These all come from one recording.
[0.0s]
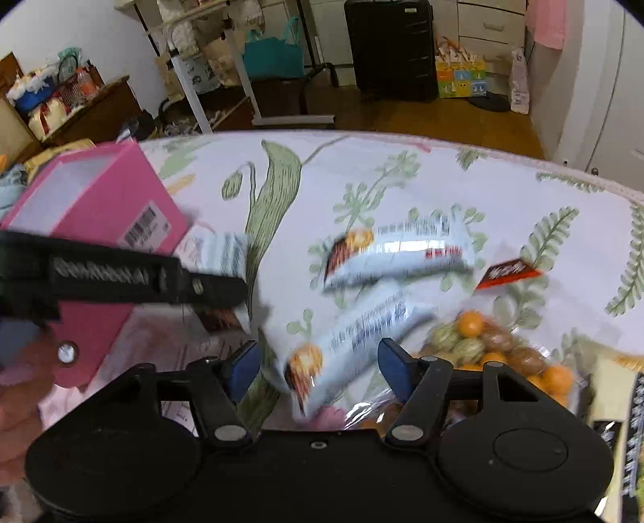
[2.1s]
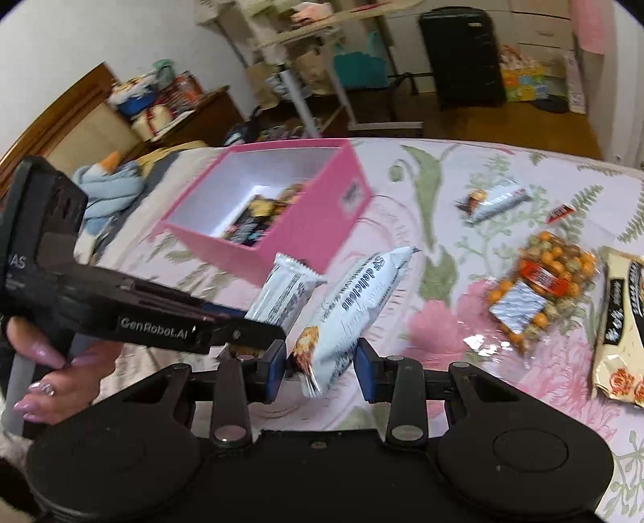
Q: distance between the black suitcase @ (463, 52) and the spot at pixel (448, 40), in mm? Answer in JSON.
{"estimate_mm": 93}
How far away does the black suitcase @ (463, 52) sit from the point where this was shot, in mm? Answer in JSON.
{"estimate_mm": 995}
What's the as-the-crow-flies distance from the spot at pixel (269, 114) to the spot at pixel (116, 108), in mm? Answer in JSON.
{"estimate_mm": 1069}
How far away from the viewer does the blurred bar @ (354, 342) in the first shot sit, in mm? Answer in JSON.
{"estimate_mm": 154}
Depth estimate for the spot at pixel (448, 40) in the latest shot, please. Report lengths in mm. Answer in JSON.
{"estimate_mm": 972}
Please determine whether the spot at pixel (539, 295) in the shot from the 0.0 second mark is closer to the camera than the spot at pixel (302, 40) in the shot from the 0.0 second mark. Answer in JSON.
{"estimate": true}
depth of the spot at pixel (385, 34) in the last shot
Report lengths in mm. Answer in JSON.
{"estimate_mm": 1186}
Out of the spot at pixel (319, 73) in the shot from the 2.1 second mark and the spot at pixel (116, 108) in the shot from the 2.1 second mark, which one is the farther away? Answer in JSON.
{"estimate": "spot at pixel (319, 73) in the shot from the 2.1 second mark"}
